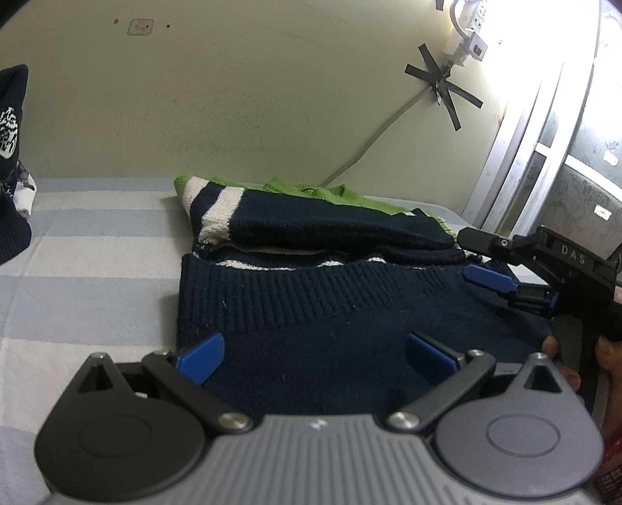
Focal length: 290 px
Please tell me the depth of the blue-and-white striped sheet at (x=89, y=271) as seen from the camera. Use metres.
0.172 metres.
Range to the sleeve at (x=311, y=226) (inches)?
9.9 inches.
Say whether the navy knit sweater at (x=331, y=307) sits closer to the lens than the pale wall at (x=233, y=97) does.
Yep.
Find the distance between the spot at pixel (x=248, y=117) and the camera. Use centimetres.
37.3 centimetres.
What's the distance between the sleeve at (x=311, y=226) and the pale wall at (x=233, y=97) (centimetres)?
24.5 centimetres.
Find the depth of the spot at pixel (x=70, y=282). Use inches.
6.1 inches.
